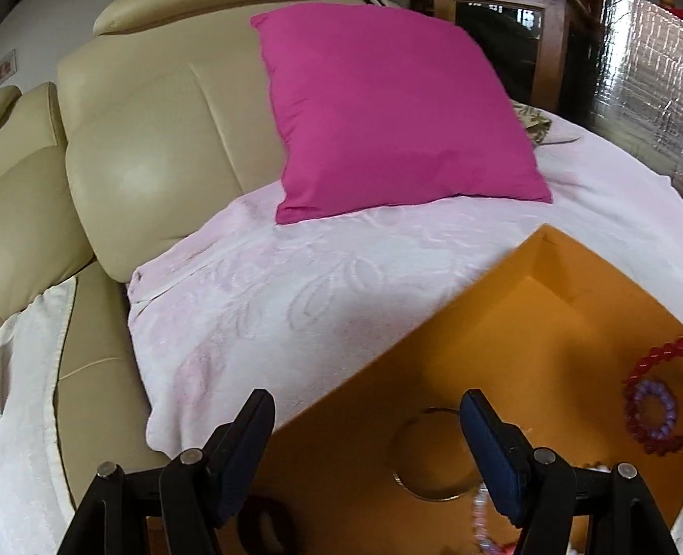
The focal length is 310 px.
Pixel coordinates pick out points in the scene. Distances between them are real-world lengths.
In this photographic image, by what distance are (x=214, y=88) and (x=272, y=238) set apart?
0.256 metres

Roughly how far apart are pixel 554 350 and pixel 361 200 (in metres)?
0.257

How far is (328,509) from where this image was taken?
0.480ft

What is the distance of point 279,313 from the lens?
0.874ft

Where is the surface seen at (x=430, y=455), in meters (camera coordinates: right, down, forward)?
(0.053, 0.107, 0.161)

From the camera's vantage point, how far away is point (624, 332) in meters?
0.174

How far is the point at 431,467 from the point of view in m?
0.155

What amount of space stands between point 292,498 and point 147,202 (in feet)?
1.264

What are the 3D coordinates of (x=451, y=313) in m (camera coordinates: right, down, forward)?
(0.067, 0.021, 0.181)

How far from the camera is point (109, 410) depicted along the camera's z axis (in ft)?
0.741

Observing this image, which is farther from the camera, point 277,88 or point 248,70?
point 248,70

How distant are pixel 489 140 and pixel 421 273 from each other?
22.5cm

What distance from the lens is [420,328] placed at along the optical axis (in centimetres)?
16.5

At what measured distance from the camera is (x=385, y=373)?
0.170m

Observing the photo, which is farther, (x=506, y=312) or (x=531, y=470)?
(x=506, y=312)

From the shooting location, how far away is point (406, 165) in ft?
1.091

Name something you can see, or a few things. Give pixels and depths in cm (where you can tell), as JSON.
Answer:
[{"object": "pale pink blanket", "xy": [284, 289], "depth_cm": 28.5}, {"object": "square magenta cushion", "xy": [391, 111], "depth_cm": 31.9}, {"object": "thin metal bangle", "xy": [431, 454]}, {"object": "orange cardboard box", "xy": [527, 319], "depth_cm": 21.9}, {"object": "clear pink beaded bracelet", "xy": [482, 528]}, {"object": "cream leather recliner", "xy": [151, 132], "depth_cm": 34.1}]

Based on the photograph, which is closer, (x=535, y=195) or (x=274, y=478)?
(x=274, y=478)
